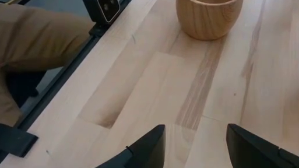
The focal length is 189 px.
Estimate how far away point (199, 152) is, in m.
0.205
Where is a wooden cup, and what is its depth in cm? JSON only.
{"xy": [210, 15], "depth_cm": 24.2}
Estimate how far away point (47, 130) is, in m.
0.216
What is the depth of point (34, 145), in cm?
20.8
